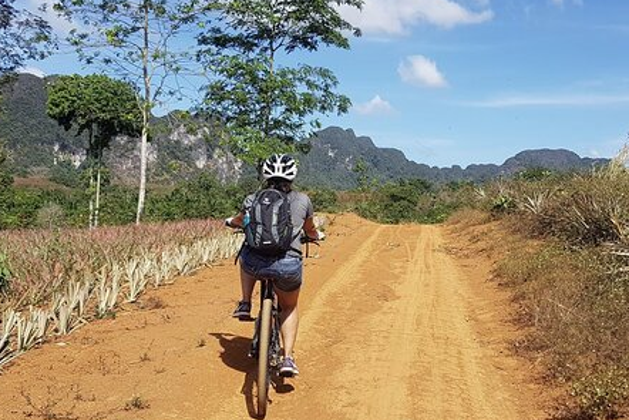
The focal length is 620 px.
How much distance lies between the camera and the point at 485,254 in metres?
16.2

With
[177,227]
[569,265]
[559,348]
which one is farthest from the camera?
[177,227]

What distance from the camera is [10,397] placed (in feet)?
17.0

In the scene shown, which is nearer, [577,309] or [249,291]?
[249,291]

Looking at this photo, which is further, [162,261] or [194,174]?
[194,174]

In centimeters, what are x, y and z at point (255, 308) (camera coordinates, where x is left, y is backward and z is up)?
(85, -899, -142)

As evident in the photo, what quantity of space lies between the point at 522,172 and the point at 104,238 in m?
24.4

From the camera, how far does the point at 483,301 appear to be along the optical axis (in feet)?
35.1

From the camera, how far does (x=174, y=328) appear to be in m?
7.67

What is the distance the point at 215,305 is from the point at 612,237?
23.7 ft

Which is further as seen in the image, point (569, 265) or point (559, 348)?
point (569, 265)

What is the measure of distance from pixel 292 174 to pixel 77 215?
78.2ft

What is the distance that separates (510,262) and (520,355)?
550 cm

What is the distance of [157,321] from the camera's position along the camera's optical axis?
804cm

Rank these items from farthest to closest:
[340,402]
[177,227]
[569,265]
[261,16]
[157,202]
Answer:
[157,202], [261,16], [177,227], [569,265], [340,402]

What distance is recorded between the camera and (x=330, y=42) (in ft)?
69.0

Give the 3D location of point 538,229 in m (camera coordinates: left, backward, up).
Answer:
(-5.70, -15.79, -0.50)

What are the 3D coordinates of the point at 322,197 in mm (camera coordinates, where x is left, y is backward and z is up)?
(-425, -33561, 710)

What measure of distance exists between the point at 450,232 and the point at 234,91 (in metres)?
10.8

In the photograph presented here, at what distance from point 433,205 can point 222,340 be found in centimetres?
3214

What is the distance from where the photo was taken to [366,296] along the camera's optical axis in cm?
1048

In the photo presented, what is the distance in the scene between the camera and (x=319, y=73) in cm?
1913

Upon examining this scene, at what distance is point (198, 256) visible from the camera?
1263 cm
